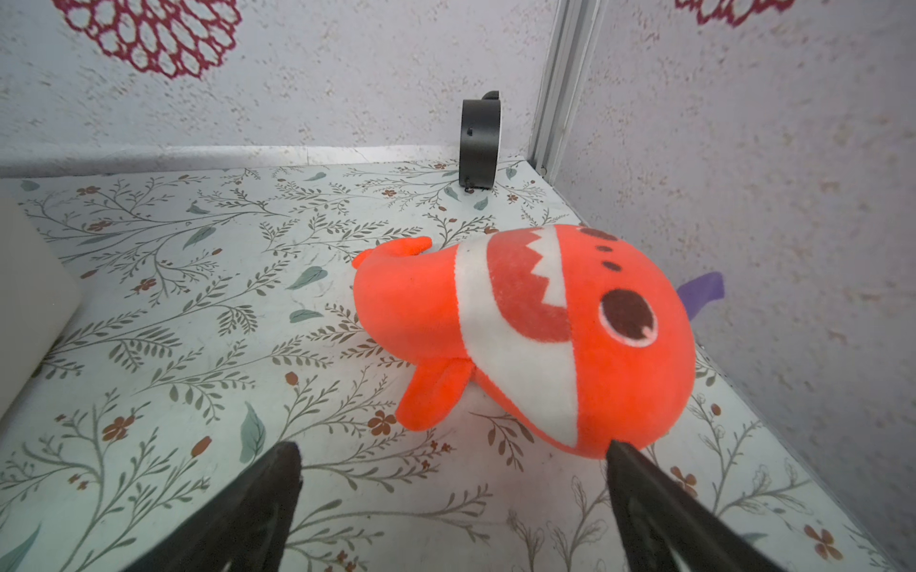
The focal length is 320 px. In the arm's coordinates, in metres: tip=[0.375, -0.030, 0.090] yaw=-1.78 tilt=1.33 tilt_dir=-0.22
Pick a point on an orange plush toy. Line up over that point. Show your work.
Orange plush toy: at (525, 332)
Where the gripper would land: (445, 538)
Gap right in the image ≈ 0.031 m
Gap up in the image ≈ 0.051 m
Image right, in the arm's axes = (cos(yaw), sin(yaw)) = (cos(-1.78), sin(-1.78)) = (-0.208, -0.978)
Image up, in the arm's axes = (-sin(yaw), cos(yaw)) = (0.978, -0.208)
Move = gap right * image right + gap up * image up = 0.031 * (-0.208, -0.978) + 0.051 * (0.978, -0.208) = (0.043, -0.041) m
Goal = tip + move = (0.375, -0.030) + (0.043, -0.041) = (0.418, -0.071) m
Length of the move = sqrt(0.043^2 + (-0.041)^2) = 0.059 m
Lined up before moving (within 0.02 m)? 0.059 >= 0.02, so no
